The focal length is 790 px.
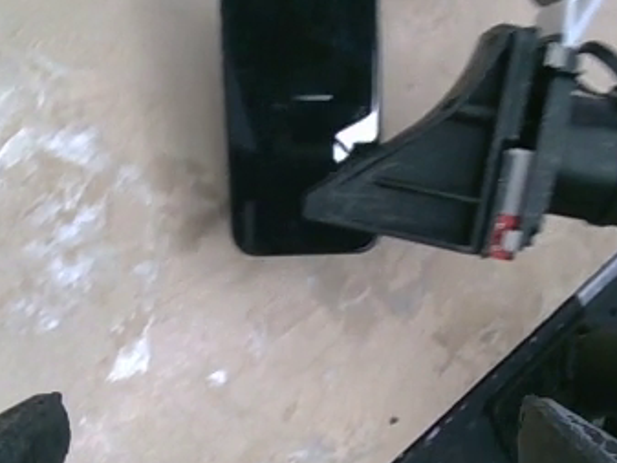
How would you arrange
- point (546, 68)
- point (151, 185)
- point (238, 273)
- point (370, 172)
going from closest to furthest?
point (546, 68) < point (370, 172) < point (151, 185) < point (238, 273)

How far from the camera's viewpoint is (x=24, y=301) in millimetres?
345

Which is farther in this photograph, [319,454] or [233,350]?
[319,454]

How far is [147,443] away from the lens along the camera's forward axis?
1.223ft

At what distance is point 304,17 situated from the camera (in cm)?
35.1

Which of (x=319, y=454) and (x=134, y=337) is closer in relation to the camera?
(x=134, y=337)

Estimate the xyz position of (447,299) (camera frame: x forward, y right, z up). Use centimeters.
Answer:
(49.8, 8.9, -4.4)

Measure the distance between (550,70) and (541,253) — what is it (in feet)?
0.837

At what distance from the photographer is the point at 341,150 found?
36.7 centimetres

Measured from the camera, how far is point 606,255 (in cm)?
60.4

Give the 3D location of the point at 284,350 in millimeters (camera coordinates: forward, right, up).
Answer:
(423, -12, -65)

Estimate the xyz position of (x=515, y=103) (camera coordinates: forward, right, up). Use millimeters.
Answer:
(334, 88, 54)

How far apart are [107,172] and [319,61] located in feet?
0.365

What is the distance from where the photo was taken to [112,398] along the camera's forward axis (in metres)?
0.364

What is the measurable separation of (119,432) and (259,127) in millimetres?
155

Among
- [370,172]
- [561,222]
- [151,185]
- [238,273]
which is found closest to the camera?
[370,172]

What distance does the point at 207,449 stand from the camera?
391 mm

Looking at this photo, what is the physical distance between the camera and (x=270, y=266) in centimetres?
42.2

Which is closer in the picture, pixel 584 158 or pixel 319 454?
pixel 584 158

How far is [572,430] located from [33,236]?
28.5cm

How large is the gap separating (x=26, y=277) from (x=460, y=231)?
0.634ft

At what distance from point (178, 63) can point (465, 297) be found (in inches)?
9.32

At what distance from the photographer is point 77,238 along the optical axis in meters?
0.361
